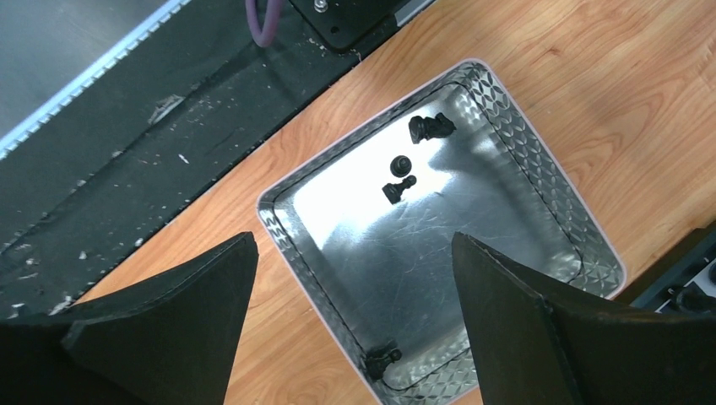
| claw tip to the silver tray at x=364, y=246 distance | 12.0 centimetres |
